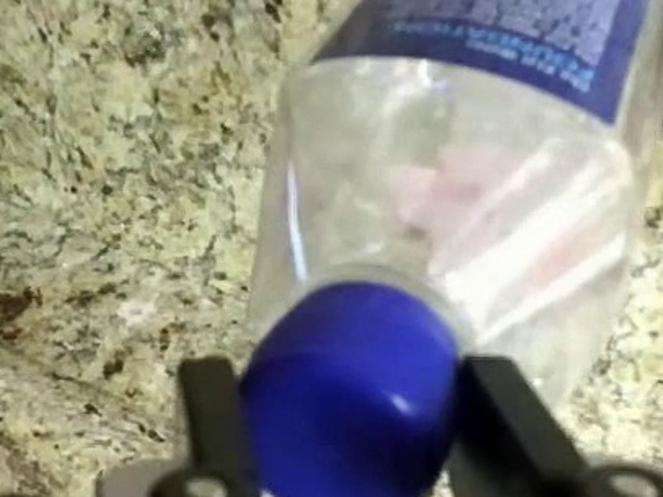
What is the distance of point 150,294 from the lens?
516 mm

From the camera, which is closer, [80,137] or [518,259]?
[518,259]

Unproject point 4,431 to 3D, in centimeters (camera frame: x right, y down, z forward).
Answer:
(-12.7, 7.1, 44.7)

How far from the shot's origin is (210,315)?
514mm

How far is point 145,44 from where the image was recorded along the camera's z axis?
1.501ft

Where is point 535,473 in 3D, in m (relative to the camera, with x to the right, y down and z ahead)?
(0.023, 0.026, 0.141)

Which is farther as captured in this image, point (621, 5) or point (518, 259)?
point (621, 5)

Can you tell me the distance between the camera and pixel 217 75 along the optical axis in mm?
455

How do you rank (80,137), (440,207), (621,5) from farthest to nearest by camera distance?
(80,137), (621,5), (440,207)

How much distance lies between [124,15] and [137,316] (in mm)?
129

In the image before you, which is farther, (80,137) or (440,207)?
(80,137)

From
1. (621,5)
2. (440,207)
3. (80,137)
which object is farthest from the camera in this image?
(80,137)

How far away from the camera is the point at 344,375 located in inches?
6.33

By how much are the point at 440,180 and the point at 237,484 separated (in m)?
0.082

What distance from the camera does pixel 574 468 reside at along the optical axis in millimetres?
140

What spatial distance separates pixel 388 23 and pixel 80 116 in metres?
0.297

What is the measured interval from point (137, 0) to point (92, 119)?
0.066 m

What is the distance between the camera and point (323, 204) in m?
0.200

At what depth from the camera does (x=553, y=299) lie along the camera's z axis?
20.0 cm

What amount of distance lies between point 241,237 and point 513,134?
0.308m

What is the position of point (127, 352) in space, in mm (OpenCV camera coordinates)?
(-85, 43, 489)

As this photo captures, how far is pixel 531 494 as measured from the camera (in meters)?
0.141

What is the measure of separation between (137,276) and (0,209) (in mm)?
74
